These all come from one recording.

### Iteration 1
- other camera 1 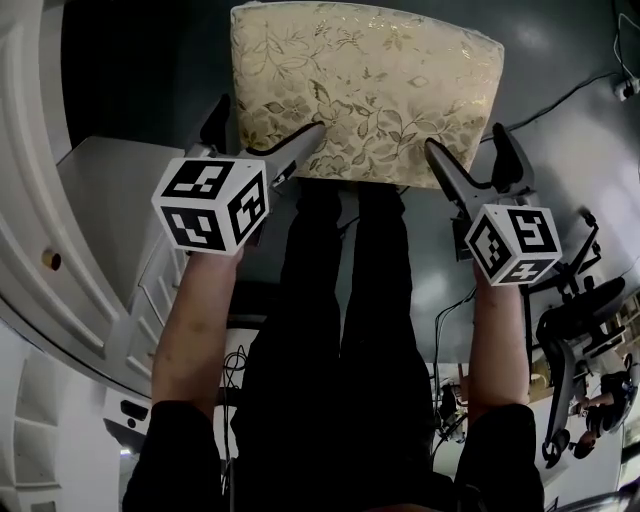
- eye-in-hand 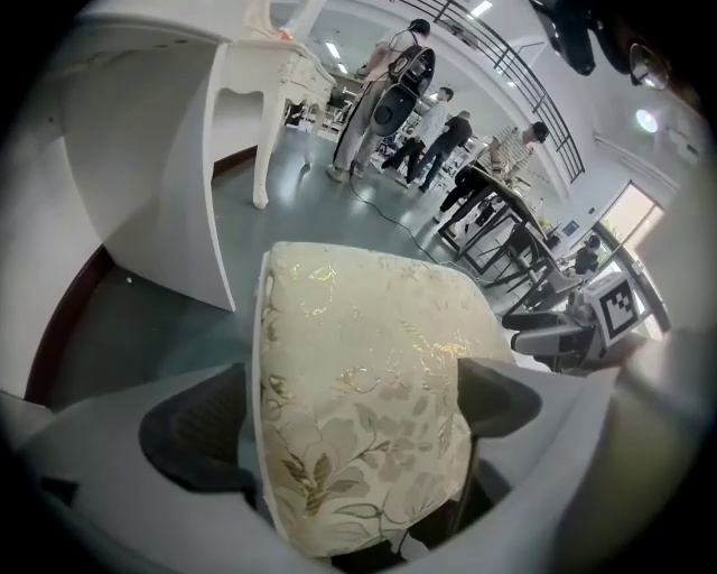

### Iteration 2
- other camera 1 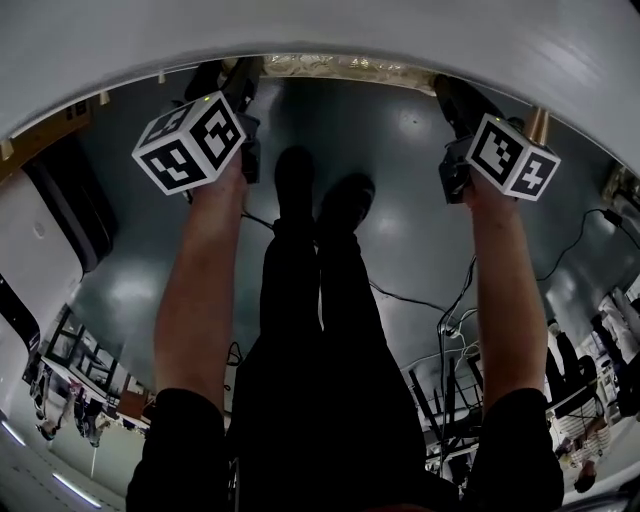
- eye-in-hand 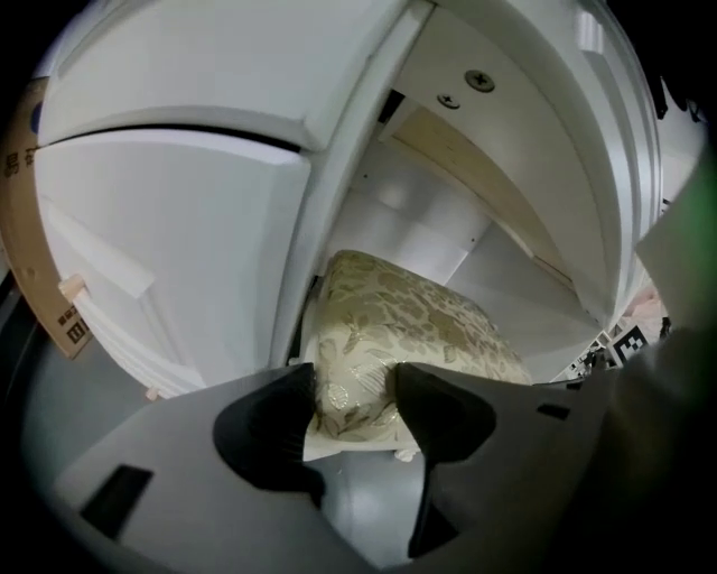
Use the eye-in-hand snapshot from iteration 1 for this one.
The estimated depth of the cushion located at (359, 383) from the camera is 9.2 cm.
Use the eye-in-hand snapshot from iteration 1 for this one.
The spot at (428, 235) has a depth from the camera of 156.3 cm.
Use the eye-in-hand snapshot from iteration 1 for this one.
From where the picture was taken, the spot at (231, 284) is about 51.0 cm away.
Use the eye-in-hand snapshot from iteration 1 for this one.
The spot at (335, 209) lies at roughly 111.5 cm from the camera.
